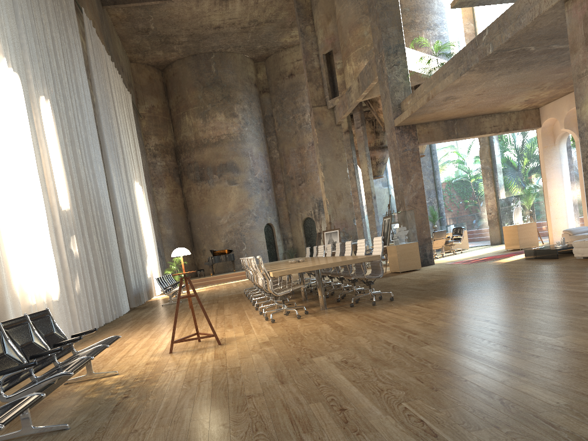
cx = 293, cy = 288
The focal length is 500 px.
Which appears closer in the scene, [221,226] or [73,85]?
[73,85]

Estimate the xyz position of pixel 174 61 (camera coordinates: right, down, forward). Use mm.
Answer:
(-6168, -11781, 26122)

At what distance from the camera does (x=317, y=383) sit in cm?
387

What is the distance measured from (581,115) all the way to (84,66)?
11801 mm

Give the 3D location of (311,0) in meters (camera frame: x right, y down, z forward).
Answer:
(0.69, -11.38, 19.94)

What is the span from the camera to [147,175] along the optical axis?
2446cm

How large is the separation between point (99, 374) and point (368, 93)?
14.7m

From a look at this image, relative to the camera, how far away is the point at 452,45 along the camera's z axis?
12.9 meters

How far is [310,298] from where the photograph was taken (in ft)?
33.2

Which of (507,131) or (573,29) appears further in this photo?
(507,131)

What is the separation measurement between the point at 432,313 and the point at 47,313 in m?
4.37

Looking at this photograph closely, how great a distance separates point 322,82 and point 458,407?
1954 cm

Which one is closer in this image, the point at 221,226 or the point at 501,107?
the point at 501,107

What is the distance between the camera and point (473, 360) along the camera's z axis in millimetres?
3827

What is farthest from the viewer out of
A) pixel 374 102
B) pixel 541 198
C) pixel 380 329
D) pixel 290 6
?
pixel 541 198

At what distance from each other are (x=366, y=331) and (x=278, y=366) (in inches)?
55.7

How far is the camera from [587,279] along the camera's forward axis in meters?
6.94

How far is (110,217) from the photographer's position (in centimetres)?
1323

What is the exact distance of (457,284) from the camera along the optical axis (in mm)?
8681

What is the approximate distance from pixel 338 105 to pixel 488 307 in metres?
15.4

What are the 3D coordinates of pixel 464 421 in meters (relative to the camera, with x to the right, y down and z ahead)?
(0.91, 0.71, 2.68)

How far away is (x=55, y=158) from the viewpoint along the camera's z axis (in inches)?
360

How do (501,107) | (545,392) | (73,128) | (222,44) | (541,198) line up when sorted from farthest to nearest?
(541,198), (222,44), (501,107), (73,128), (545,392)
